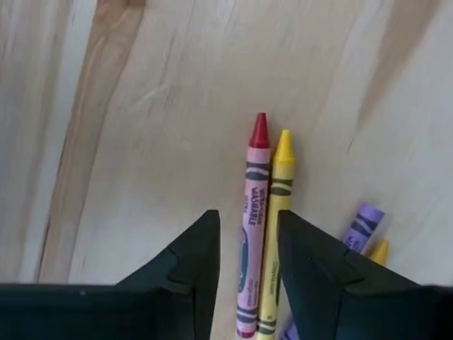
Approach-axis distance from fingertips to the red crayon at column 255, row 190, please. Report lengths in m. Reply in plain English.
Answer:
Along where the gripper points, the separation between its tips and the red crayon at column 255, row 190 is 0.007 metres.
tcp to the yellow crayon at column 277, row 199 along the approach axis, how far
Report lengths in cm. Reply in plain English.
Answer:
For the fingertips to be even with the yellow crayon at column 277, row 199, the arm must advance 0.7 centimetres.
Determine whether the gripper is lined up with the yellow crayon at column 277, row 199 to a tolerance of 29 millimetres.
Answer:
Yes.
